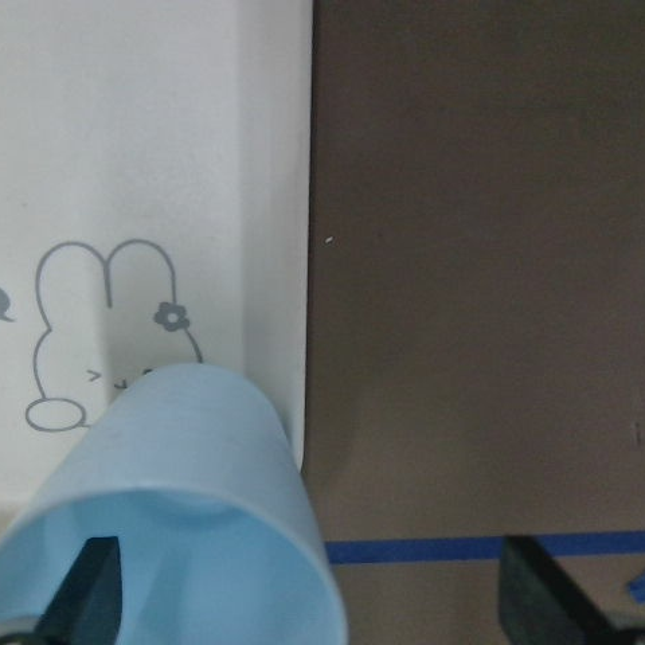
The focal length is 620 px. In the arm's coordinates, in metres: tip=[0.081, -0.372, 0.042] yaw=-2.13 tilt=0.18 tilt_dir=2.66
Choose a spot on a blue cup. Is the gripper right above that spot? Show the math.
Blue cup: pixel (184, 472)
Spot straight below the gripper: (316, 548)
Error right in the picture ≈ -0.029 m
Error up in the picture ≈ 0.040 m
Picture right, in the arm's axes = (cos(yaw), sin(yaw)) = (cos(-2.13), sin(-2.13)) = (-0.531, -0.848)
Picture up, in the arm's axes = (-sin(yaw), cos(yaw)) = (0.848, -0.531)
Move = error right * picture right + error up * picture up = -0.029 * (-0.531, -0.848) + 0.040 * (0.848, -0.531) = (0.049, 0.003) m
New position = tip + move = (0.081, -0.372) + (0.049, 0.003) = (0.130, -0.369) m
Distance to move = sqrt(0.049^2 + 0.003^2) = 0.049 m
Lined up (within 0.02 m)? 0.049 >= 0.02, so no
